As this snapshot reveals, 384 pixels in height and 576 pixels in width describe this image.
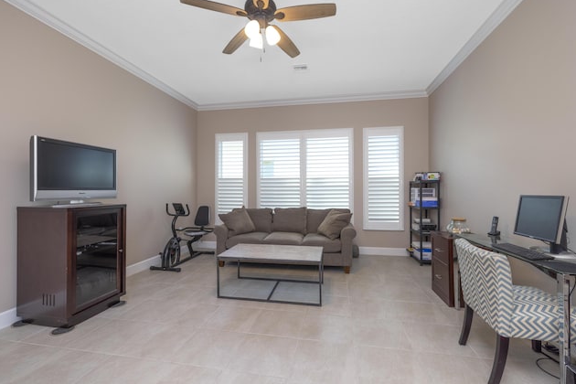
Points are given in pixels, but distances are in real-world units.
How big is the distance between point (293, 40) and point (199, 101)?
2738 millimetres

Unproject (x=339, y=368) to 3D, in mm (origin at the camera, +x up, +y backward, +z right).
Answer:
(-1233, -1715, 361)

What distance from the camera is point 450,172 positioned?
12.1 feet

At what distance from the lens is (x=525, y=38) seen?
217cm

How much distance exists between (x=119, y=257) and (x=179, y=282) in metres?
0.87

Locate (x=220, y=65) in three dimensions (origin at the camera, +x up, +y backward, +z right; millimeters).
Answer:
(1821, -3530, -966)

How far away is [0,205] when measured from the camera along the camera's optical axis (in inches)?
84.9

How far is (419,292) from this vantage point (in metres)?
2.99

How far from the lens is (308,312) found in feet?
8.25

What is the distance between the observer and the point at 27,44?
234 cm

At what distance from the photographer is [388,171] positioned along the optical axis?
459cm

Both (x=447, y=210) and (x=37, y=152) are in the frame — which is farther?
(x=447, y=210)

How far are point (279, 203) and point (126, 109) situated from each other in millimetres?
2934

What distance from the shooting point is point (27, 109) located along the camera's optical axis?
2.35 m

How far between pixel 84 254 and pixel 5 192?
33.1 inches

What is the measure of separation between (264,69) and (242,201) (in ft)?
8.30

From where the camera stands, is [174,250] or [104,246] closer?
[104,246]

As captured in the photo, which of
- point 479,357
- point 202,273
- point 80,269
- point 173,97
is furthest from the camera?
point 173,97

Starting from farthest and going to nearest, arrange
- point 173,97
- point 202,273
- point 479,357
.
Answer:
point 173,97 → point 202,273 → point 479,357

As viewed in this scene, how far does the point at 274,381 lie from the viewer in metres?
1.60

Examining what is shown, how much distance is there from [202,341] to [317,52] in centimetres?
346

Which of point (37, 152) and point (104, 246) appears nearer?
point (37, 152)

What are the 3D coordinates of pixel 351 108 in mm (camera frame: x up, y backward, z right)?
(1603, -4704, 1219)
